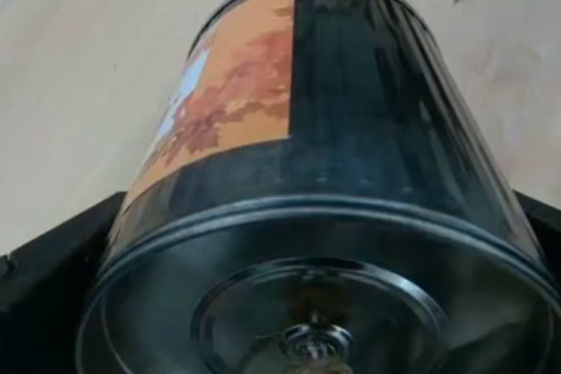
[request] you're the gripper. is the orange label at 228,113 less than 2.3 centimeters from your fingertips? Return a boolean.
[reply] False
